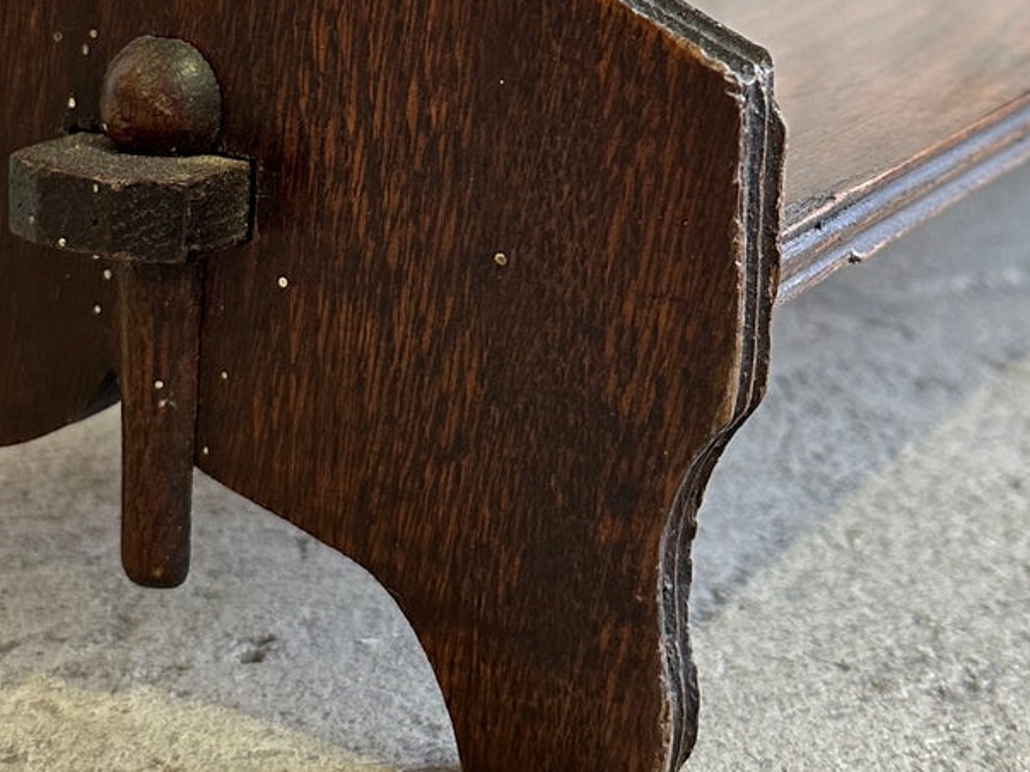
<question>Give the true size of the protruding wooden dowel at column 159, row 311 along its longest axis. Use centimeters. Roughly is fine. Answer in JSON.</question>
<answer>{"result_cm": 9}</answer>
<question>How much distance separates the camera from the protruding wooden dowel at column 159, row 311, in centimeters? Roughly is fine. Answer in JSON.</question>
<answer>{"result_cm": 58}</answer>
